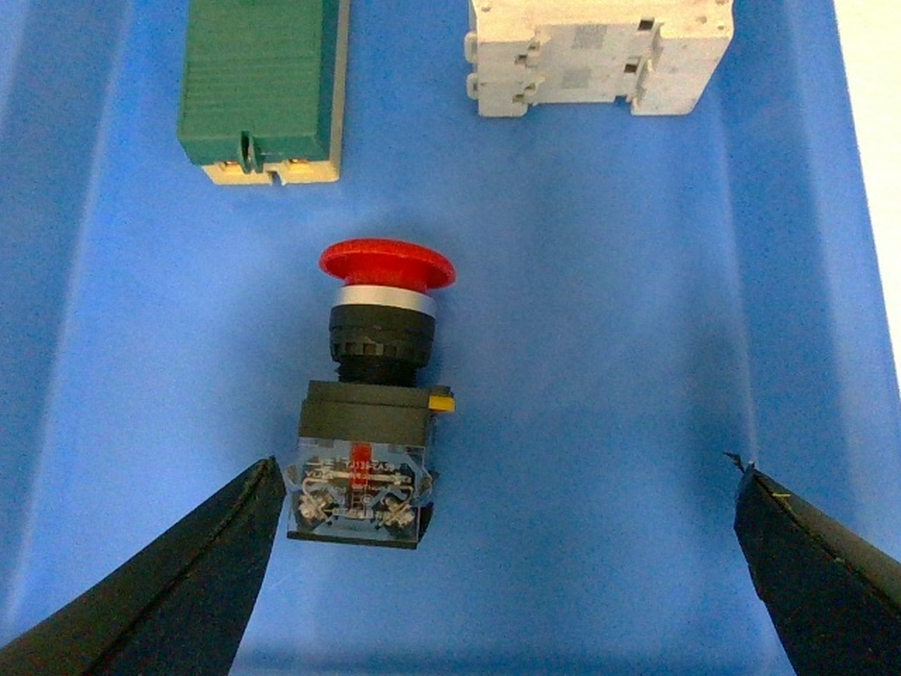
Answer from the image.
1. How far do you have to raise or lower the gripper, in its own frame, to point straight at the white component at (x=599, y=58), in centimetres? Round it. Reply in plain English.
For the arm to point straight at the white component at (x=599, y=58), its up/down shift in gripper coordinates is 6 centimetres up.
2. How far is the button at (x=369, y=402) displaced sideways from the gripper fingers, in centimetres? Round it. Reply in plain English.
Compared with the fingertips, the button at (x=369, y=402) sits off to the side by 3 centimetres to the left.
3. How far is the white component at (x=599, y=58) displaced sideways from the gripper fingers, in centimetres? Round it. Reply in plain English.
Compared with the fingertips, the white component at (x=599, y=58) sits off to the side by 4 centimetres to the right.
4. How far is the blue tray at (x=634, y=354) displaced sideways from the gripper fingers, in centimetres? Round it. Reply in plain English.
Compared with the fingertips, the blue tray at (x=634, y=354) sits off to the side by 5 centimetres to the right.
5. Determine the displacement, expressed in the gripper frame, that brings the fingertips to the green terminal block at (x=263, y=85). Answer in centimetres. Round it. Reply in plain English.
Measured from the fingertips in the end effector's frame, the green terminal block at (x=263, y=85) lies 6 centimetres to the left, 5 centimetres up and 11 centimetres forward.
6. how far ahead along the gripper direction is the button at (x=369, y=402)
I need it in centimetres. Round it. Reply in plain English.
The axial distance from the jaws to the button at (x=369, y=402) is 4 centimetres.
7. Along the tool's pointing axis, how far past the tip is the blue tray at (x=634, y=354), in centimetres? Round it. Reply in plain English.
The forward distance from the fingertips along the approach axis to the blue tray at (x=634, y=354) is 7 centimetres.
